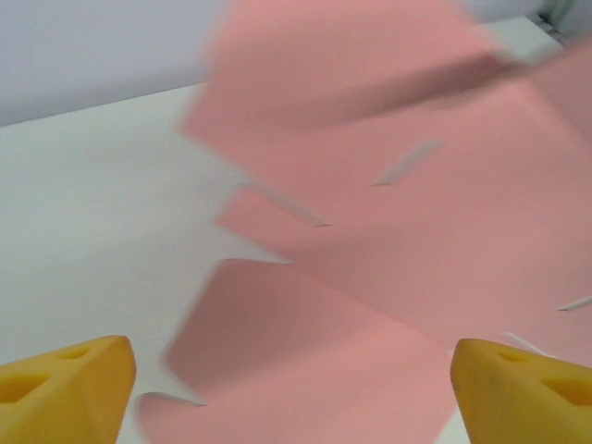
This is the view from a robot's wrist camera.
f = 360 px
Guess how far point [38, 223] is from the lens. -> The camera is 37.3cm from point [38, 223].
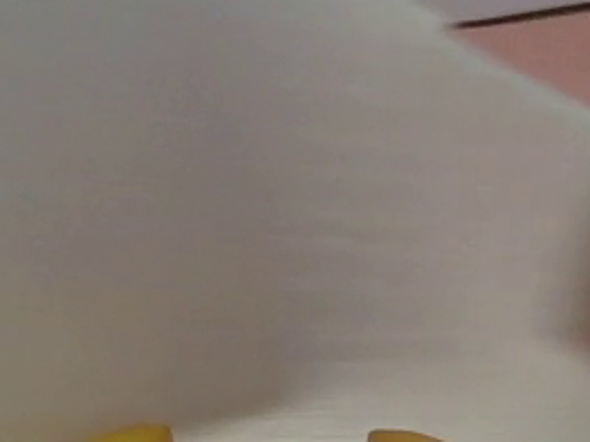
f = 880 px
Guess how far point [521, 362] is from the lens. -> The camera is 12.6cm from point [521, 362].
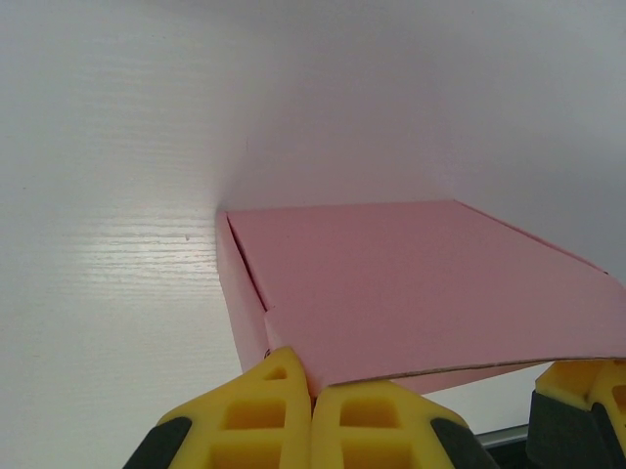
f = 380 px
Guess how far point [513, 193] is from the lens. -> The camera is 28.2cm from point [513, 193].
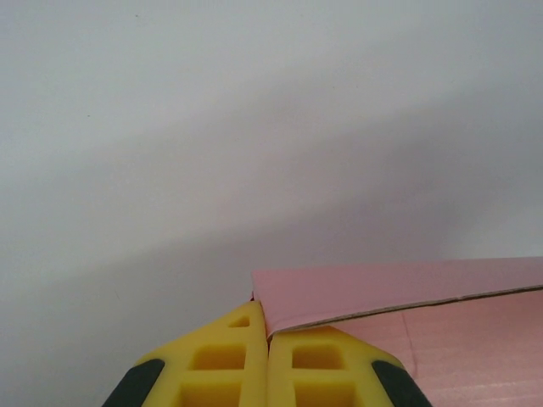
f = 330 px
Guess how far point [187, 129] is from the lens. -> The camera is 24.8cm from point [187, 129].
